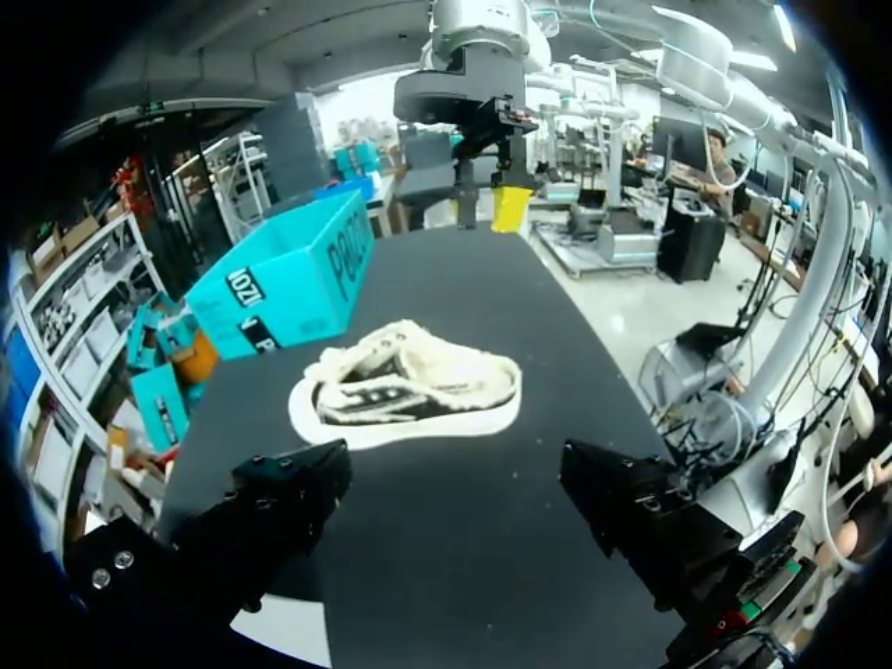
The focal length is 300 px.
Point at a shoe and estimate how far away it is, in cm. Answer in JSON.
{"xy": [407, 383], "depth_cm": 23.3}
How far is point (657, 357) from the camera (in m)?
0.90
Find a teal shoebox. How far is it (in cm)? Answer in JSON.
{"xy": [283, 291], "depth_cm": 37.8}
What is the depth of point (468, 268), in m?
0.56
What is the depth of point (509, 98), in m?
0.18
